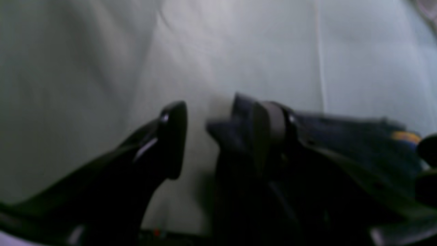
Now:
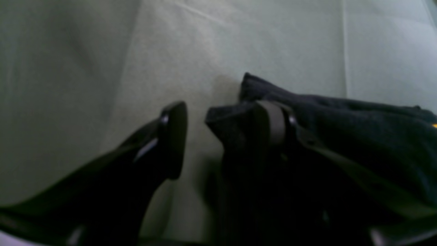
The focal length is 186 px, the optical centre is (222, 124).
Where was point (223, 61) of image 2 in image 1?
[217, 85]
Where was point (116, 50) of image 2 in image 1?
[131, 76]
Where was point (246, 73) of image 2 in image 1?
[236, 92]
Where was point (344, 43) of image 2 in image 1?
[320, 68]
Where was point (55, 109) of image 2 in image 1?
[81, 124]
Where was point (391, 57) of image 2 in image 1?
[363, 79]
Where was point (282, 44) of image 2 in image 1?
[267, 70]
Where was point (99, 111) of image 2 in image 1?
[115, 126]
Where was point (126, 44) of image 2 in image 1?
[138, 72]
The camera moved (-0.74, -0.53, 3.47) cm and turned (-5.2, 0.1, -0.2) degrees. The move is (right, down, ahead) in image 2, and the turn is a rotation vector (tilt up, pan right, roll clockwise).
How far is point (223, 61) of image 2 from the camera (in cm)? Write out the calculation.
Match in image 1: (217, 85)
Lens distortion: small
Without the rotation = (217, 85) rotated by (5.2, -0.1, 0.2) degrees = (217, 67)
Parallax in x = 217 − 223 = -6 px, too small to triangulate
Estimated depth ≈ 18.6 cm
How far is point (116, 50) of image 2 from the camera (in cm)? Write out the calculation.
Match in image 1: (131, 76)
Lens distortion: small
Without the rotation = (131, 76) rotated by (5.2, -0.1, 0.2) degrees = (128, 57)
Parallax in x = 128 − 116 = 12 px
Pixels from centre = 128 − 222 = -94 px
Depth = (focal length × move right − pixels from centre × move ahead) ÷ parallax = (186 × (-0.74) − (-94) × 3.47) ÷ 12 = (-137.64 − (-326.18)) ÷ 12 = 188.54 ÷ 12 = 15.7 cm
